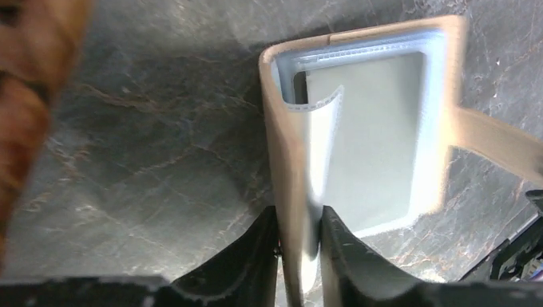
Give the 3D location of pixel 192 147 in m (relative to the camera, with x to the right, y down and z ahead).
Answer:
(-0.029, -0.002, 0.134)

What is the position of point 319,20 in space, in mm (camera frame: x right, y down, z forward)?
(19, -52, 137)

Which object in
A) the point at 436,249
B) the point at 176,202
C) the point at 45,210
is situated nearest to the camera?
the point at 45,210

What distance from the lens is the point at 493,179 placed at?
26.5 cm

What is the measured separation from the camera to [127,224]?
0.134 m

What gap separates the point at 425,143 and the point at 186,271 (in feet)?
0.407

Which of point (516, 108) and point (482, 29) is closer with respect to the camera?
point (482, 29)

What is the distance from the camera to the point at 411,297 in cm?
3.1

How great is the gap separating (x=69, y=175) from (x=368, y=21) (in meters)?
0.129

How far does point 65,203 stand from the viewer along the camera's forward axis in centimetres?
12.1

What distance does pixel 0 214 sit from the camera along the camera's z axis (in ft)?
0.372

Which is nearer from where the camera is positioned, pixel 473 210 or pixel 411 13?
pixel 411 13

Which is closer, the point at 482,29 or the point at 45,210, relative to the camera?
the point at 45,210

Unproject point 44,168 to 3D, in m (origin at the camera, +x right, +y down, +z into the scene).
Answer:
(-0.071, 0.005, 0.114)

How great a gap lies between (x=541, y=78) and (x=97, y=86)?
0.935 ft

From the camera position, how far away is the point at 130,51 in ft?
0.367

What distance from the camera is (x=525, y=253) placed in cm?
35.5

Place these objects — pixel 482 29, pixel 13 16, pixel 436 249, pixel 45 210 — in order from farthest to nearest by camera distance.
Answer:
pixel 436 249, pixel 482 29, pixel 45 210, pixel 13 16

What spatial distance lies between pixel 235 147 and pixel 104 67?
0.054 metres

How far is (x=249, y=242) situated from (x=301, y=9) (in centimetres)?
8.8

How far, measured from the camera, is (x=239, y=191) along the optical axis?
152 mm

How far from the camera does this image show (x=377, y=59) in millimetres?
134
